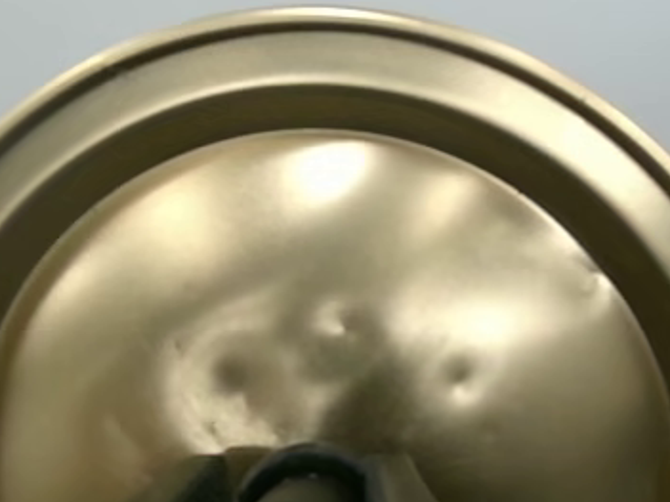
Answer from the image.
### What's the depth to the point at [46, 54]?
Somewhere near 51.3 cm.

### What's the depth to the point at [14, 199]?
Roughly 15.3 cm.

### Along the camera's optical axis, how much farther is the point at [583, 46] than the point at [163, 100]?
Estimated 31.6 cm.

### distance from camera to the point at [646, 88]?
That's 46.5 cm.

